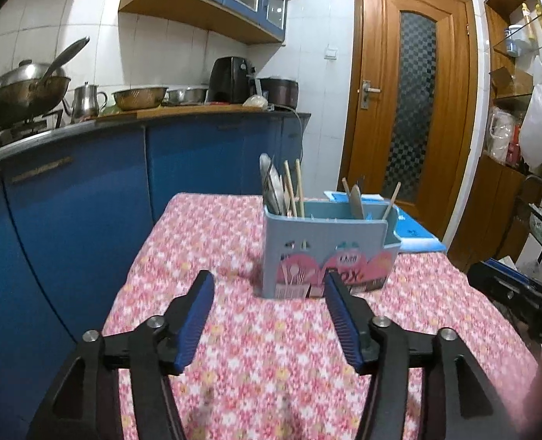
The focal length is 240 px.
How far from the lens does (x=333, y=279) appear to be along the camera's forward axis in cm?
10.6

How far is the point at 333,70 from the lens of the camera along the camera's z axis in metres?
1.29

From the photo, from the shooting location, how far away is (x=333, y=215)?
1.033ft

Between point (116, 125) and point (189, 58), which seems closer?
point (116, 125)

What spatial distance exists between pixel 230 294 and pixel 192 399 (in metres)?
0.15

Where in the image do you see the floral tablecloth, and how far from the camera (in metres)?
[273, 363], 0.203 metres

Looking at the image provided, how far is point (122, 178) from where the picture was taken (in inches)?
19.05

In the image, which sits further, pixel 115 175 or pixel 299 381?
pixel 115 175

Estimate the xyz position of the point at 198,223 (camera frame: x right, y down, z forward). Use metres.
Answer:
(-0.138, 0.006, 0.439)

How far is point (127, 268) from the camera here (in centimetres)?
55.5

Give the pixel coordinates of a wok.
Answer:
(22, 93)

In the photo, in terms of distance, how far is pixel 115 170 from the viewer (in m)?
0.46

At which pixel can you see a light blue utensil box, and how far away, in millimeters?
[327, 255], 267 millimeters

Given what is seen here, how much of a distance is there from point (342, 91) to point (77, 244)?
5.156ft

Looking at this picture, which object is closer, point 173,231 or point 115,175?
point 173,231

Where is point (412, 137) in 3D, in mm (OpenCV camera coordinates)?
(871, -506, 1205)

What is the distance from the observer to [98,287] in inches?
18.57

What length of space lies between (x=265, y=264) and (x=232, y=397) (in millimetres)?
156

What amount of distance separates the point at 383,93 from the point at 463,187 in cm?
79.8

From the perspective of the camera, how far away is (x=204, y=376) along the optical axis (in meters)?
0.18

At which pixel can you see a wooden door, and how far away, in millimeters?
(412, 101), 1113 millimeters
